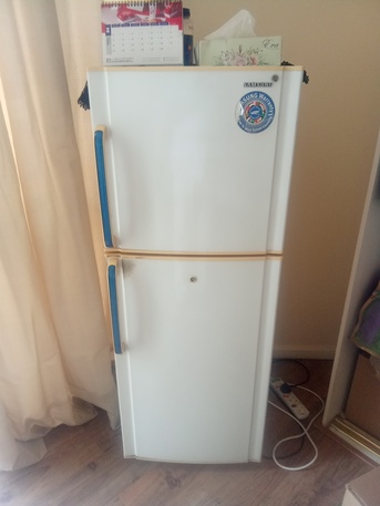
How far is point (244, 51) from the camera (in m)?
1.144
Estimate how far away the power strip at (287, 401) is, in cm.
211.8
